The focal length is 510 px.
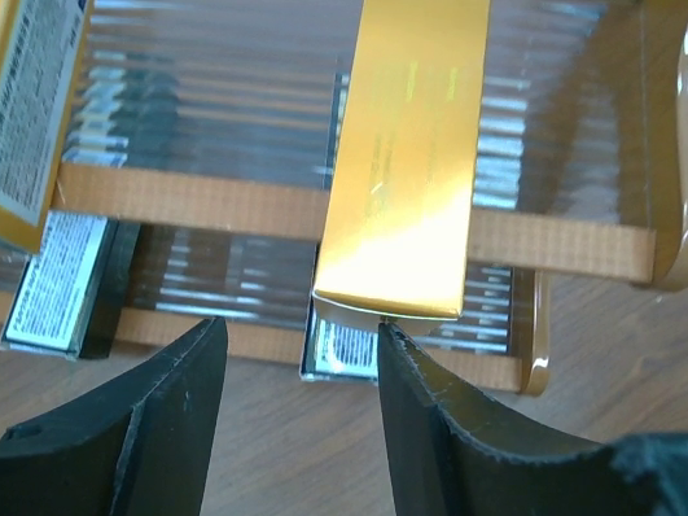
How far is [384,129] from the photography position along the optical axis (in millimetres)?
141

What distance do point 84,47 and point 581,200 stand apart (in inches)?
8.37

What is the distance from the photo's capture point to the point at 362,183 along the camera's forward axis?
137mm

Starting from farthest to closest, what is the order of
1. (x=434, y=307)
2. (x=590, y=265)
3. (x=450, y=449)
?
(x=590, y=265)
(x=434, y=307)
(x=450, y=449)

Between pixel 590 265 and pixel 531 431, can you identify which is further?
pixel 590 265

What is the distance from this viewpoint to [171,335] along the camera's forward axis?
31.3 centimetres

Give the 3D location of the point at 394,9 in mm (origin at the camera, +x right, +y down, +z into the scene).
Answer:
(15, -75, 151)

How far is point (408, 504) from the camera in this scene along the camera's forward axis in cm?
9.7

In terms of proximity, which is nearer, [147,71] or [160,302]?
[147,71]

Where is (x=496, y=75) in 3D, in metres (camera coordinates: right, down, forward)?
(0.066, -0.078, 0.217)

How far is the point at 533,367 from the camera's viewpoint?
294 mm

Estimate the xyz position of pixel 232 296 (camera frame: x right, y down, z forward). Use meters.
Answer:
(-0.075, 0.026, 0.338)

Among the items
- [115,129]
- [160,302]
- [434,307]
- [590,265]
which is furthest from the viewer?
[160,302]

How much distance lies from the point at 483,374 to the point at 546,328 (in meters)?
0.04

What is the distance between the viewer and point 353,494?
1.030 ft

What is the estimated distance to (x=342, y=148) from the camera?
0.14 m

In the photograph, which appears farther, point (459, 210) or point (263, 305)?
point (263, 305)

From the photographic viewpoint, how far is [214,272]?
0.34m

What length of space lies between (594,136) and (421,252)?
12.3cm

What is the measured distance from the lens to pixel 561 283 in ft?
1.14

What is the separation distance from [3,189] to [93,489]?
0.13 metres

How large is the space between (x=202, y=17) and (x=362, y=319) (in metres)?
0.17

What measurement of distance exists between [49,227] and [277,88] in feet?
0.54
